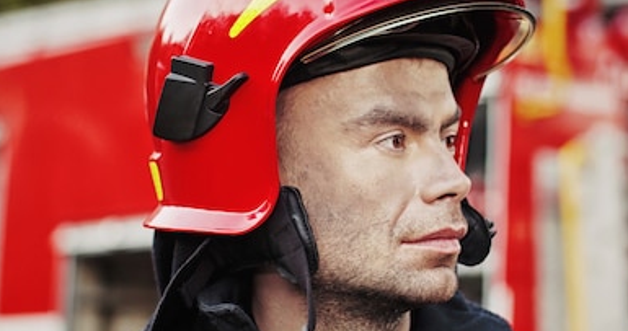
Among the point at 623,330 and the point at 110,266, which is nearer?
the point at 623,330

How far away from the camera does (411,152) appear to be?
1.84 metres

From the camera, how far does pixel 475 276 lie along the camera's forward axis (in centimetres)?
399

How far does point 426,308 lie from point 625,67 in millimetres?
2659

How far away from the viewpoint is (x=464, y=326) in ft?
6.18

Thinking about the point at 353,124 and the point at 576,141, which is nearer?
the point at 353,124

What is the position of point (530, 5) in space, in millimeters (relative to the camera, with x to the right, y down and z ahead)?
(731, -540, 4486)

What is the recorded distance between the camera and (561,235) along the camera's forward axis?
13.0ft

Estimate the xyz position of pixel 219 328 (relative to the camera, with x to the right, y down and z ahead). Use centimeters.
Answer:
(-13, 22, 179)

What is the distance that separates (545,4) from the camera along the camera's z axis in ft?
13.8

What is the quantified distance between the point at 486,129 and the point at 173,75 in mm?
2265

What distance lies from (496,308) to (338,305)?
2037mm

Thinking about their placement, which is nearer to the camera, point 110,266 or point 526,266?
point 526,266

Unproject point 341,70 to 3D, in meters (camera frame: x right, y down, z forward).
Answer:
(0.04, -0.13, 1.86)

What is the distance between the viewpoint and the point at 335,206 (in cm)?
183

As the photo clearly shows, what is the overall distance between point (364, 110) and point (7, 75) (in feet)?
12.8

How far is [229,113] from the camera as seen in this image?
1907 mm

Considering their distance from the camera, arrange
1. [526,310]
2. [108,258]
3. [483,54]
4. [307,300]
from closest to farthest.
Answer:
[307,300] < [483,54] < [526,310] < [108,258]

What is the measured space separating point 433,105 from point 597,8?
2.82 m

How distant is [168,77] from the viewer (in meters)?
1.92

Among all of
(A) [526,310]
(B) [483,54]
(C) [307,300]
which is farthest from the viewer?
(A) [526,310]

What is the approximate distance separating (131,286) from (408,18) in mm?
3345

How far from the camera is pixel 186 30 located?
6.48ft
